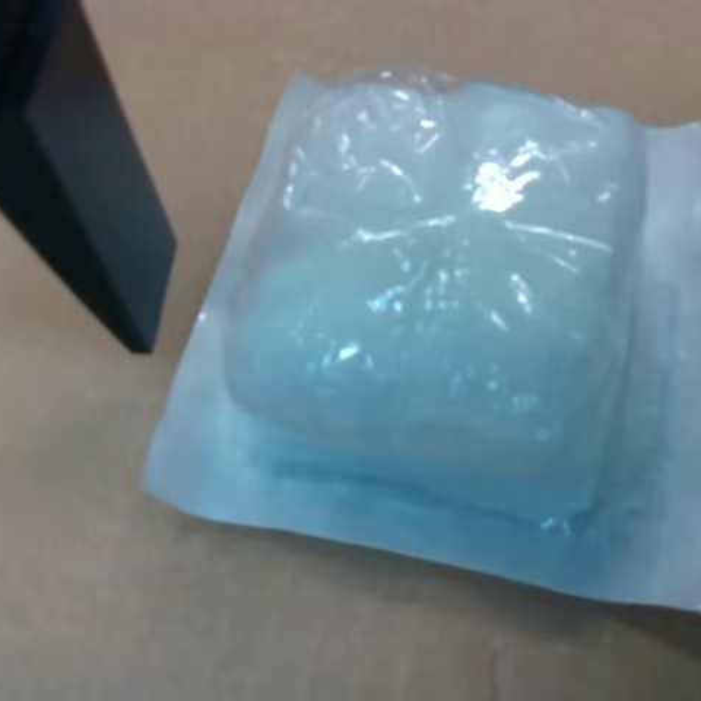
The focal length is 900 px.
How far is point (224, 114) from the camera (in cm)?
16.9
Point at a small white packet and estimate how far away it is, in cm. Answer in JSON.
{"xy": [491, 342], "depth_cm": 10.8}
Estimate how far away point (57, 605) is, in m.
0.125
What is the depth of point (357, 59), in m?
0.175
